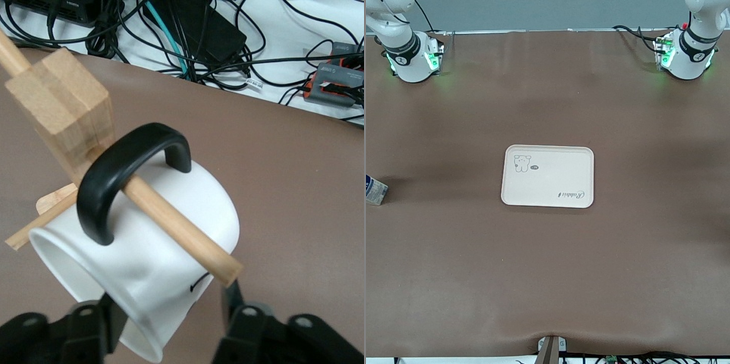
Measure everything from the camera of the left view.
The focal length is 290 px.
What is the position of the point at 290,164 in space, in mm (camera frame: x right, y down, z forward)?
(185, -29, 496)

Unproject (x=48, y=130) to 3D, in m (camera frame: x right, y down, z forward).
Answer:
(-0.044, -0.017, 0.099)

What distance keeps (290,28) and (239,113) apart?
246 millimetres

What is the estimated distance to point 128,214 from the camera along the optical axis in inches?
5.39

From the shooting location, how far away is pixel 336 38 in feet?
1.980

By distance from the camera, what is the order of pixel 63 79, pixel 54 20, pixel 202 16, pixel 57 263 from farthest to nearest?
pixel 202 16 > pixel 54 20 > pixel 57 263 > pixel 63 79

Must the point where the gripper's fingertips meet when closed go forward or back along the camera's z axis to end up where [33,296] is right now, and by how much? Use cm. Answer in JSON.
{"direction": "forward", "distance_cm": 22.0}

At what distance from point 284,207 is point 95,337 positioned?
42.6 cm

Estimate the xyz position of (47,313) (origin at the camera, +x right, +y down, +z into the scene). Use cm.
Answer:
(-17.3, 16.9, 38.1)

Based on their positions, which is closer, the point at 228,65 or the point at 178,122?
the point at 178,122

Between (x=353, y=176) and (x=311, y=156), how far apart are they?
0.284 ft

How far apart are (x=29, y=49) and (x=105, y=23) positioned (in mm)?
129

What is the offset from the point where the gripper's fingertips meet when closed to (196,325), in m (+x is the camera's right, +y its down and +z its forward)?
(0.024, 0.135, 0.239)

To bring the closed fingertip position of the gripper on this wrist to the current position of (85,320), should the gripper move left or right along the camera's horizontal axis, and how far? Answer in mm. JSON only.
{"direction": "left", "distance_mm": 33}

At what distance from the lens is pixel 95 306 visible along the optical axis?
12.1 centimetres

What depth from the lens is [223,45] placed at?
0.524 metres

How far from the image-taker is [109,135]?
5.16 inches

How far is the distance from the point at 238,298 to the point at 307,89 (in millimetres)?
507

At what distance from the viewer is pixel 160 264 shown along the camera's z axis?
0.430 ft

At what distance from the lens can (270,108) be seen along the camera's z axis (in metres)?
0.521

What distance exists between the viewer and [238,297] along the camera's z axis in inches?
5.08

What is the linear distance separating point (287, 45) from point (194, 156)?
1.041 feet

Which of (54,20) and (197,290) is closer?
(197,290)

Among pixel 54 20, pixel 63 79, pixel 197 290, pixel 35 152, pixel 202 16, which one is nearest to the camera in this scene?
pixel 63 79

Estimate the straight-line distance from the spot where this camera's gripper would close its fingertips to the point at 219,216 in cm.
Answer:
5.2

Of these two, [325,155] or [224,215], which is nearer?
[224,215]

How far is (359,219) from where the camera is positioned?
0.488m
